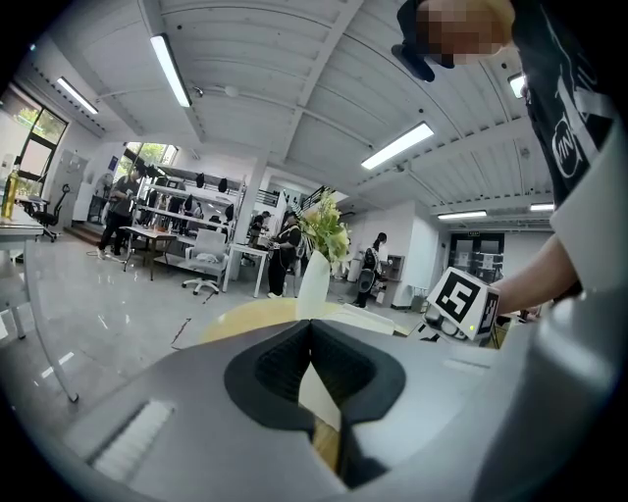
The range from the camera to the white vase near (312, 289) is 37.1 centimeters.
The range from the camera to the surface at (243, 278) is 320.4 centimeters.
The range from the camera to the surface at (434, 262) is 382.3 centimeters.
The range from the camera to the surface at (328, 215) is 34.9 centimeters.
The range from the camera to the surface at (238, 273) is 320.1 centimeters.
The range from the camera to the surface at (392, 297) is 346.6 centimeters.
